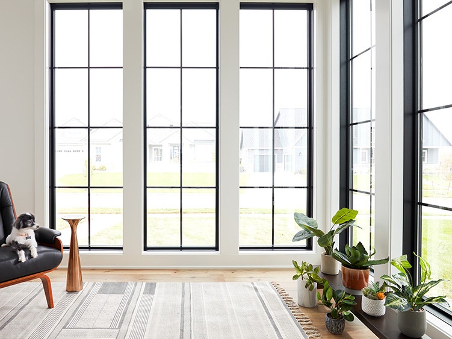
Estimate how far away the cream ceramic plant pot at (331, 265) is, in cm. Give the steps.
Opposite edges: (324, 252), (324, 274)
True size ≈ 16.6 cm
Apparent size = 274 - 252 = 22 px
Focal length ≈ 370 px
Distance = focal length · true size / apparent size = 370 · 16.6 / 22 = 279.2 cm
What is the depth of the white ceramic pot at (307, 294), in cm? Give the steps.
Opposite edges: (305, 280), (305, 307)
True size ≈ 20.3 cm
Apparent size = 307 - 280 = 27 px
Distance = focal length · true size / apparent size = 370 · 20.3 / 27 = 278.2 cm
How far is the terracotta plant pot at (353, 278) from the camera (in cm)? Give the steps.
Opposite edges: (355, 269), (355, 295)
True size ≈ 17.6 cm
Apparent size = 295 - 269 = 26 px
Distance = focal length · true size / apparent size = 370 · 17.6 / 26 = 250.5 cm
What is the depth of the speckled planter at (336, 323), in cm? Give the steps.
Opposite edges: (330, 313), (330, 333)
True size ≈ 12.5 cm
Apparent size = 333 - 313 = 20 px
Distance = focal length · true size / apparent size = 370 · 12.5 / 20 = 231.2 cm
